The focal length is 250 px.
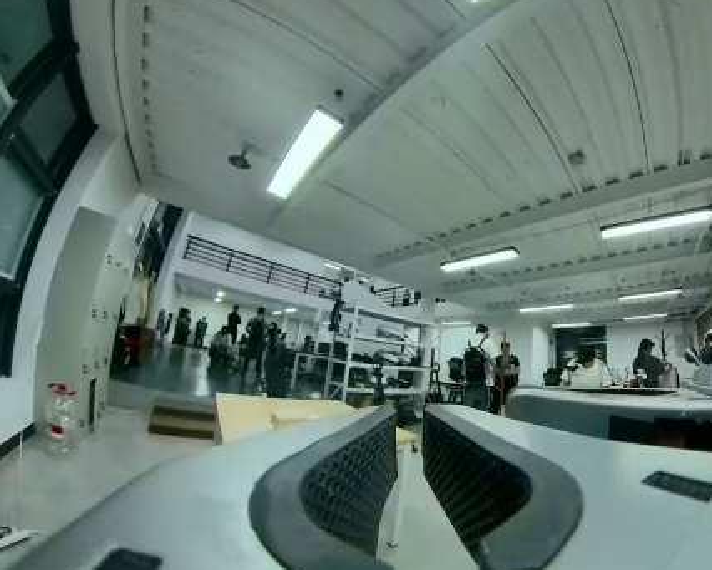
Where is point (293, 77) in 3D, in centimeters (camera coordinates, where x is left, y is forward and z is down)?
(47.7, 145.1, -139.0)

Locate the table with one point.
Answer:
[276, 418]

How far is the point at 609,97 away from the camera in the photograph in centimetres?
88.3

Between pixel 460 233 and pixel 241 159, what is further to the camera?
pixel 460 233

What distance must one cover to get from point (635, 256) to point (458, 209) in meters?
2.838

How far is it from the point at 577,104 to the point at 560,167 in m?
0.652

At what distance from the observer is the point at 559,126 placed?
125.8cm

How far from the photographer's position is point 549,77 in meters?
0.980

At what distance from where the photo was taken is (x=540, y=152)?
1534mm

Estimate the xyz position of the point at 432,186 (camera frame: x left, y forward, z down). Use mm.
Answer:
(-721, 2301, -974)

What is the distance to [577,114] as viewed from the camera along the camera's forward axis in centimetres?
110.8

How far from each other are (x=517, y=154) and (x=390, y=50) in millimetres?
1247

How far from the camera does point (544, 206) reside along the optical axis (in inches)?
81.60

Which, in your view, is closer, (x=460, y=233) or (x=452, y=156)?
(x=452, y=156)

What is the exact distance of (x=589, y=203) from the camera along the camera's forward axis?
5.530ft

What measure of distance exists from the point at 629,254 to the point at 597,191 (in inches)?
73.46

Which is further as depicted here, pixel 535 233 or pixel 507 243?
pixel 507 243

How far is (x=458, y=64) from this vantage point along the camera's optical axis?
1126 millimetres
